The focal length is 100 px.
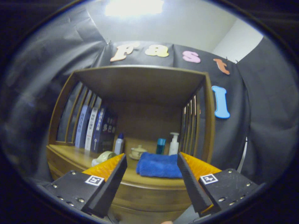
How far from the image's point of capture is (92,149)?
39.7cm

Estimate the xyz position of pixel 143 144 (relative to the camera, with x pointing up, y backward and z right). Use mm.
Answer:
(-210, -554, -38)

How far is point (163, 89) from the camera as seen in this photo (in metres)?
0.44

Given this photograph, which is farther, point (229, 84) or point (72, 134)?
point (229, 84)

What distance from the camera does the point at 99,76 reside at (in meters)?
0.38

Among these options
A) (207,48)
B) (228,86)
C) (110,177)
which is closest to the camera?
(110,177)

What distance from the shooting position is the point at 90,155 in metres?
0.35

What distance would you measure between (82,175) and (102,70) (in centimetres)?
39.0

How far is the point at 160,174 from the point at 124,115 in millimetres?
467

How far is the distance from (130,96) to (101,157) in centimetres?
40.3

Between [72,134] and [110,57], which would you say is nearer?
[72,134]

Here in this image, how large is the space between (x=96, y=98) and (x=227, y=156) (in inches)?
40.22

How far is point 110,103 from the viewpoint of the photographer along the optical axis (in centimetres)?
65.2

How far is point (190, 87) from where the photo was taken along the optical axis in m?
0.39

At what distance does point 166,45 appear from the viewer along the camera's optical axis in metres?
0.84

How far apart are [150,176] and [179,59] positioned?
3.222 feet

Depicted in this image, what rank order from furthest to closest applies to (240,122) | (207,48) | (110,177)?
(207,48) → (240,122) → (110,177)

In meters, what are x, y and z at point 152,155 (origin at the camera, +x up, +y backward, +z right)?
(-0.191, -0.356, 0.010)

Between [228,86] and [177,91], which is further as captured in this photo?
[228,86]

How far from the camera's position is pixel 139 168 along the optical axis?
0.810 feet

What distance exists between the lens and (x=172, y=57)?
0.78 metres

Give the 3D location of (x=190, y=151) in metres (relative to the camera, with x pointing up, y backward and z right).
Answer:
(-0.173, -0.339, 0.157)

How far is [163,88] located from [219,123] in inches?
20.65
